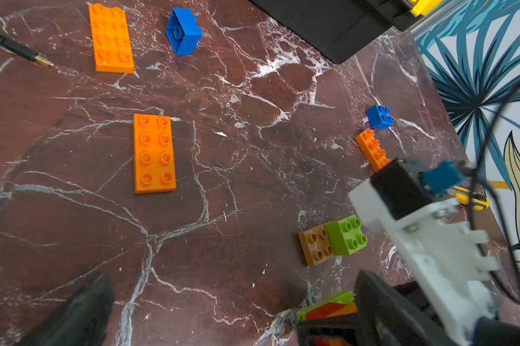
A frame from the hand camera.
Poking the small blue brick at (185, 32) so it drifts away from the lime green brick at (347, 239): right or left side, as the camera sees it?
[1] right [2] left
[1] right
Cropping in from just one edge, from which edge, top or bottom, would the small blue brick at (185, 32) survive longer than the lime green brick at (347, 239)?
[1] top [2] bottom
[2] bottom
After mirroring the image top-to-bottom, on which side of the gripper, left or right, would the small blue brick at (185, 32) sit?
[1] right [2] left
[2] left
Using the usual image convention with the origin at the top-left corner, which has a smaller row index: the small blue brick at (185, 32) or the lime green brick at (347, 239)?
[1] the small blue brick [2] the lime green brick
[1] the small blue brick
